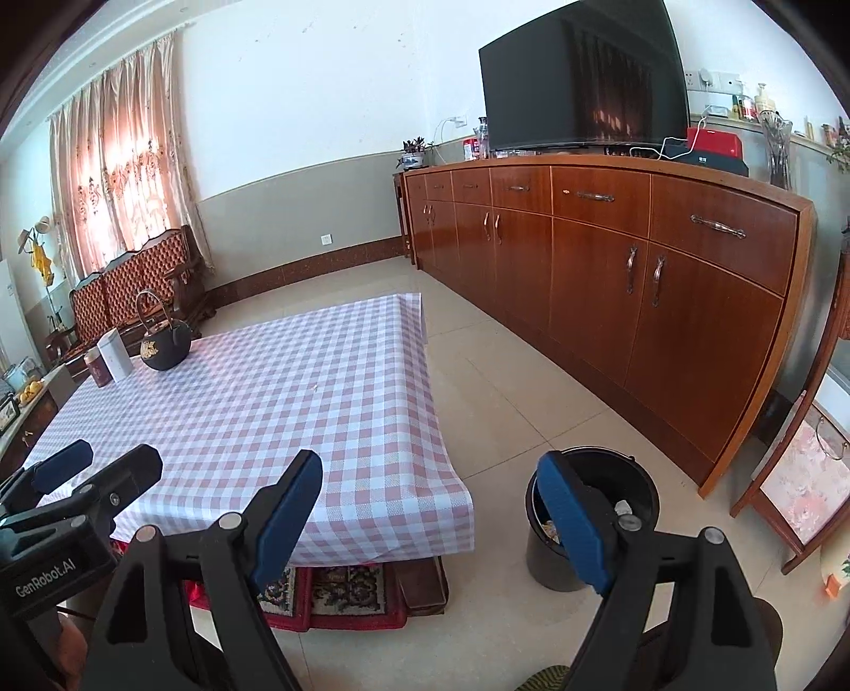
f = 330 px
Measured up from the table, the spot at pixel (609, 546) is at 162mm.
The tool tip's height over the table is 143mm.
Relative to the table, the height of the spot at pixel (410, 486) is 0mm.
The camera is 243mm above the table.
